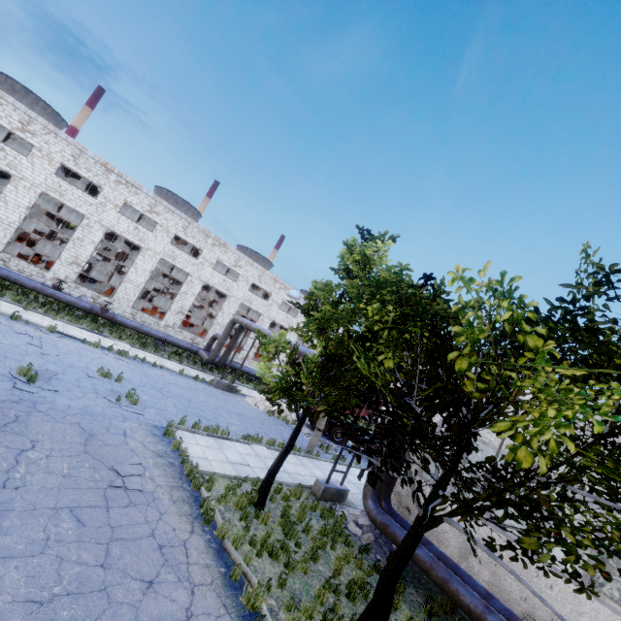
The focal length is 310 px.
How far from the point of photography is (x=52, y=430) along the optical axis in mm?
8648

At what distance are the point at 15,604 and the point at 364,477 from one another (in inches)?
688

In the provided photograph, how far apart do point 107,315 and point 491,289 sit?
2521 centimetres

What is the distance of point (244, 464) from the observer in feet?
40.9

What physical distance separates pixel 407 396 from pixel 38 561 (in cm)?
705

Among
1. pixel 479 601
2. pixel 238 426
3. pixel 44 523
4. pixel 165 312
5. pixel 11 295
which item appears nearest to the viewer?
pixel 44 523

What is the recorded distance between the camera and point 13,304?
58.7ft

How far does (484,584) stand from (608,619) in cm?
297

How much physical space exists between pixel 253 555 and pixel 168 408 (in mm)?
8399

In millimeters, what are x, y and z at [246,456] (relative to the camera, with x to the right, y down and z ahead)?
(-2750, 6320, 13438)

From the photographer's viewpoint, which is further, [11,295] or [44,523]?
[11,295]

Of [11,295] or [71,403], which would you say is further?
[11,295]

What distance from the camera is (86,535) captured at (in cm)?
605

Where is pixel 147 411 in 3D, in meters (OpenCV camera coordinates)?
(-6.75, 4.19, 12.82)

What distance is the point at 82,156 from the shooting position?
23547 millimetres

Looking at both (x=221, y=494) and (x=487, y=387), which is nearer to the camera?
(x=487, y=387)

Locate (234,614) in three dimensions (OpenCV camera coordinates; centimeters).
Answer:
(-146, 584, 596)

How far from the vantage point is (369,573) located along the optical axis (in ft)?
30.4

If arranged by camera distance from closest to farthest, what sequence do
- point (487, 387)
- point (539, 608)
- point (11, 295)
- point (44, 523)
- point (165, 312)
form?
point (487, 387)
point (44, 523)
point (539, 608)
point (11, 295)
point (165, 312)

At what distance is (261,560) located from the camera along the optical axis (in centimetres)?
775

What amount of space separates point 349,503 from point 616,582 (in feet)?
40.9

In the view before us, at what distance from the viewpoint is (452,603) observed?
9641 mm

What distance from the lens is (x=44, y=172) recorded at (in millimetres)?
22438
